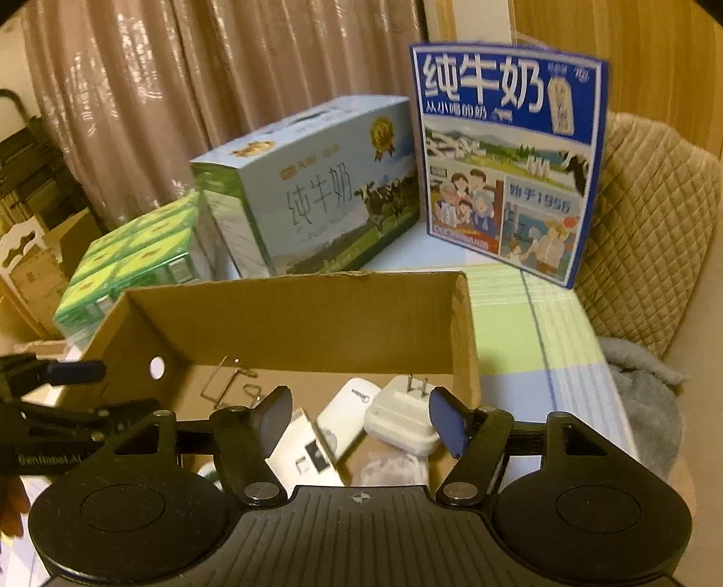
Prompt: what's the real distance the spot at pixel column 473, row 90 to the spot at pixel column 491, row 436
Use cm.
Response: 35.6

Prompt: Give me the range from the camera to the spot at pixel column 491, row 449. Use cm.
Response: 7.2

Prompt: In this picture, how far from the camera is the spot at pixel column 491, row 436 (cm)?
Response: 7.8

